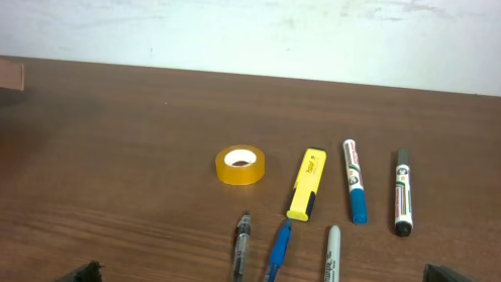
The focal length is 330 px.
> If the blue-capped marker at pixel (355, 178) were nudged slightly to the right in the image, would the gap between it and the yellow tape roll at pixel (240, 158) in the photo shrink?
No.
> To shift the view from the blue-capped marker at pixel (355, 178) toward the yellow tape roll at pixel (240, 158), should the camera pan left or right?
Left.
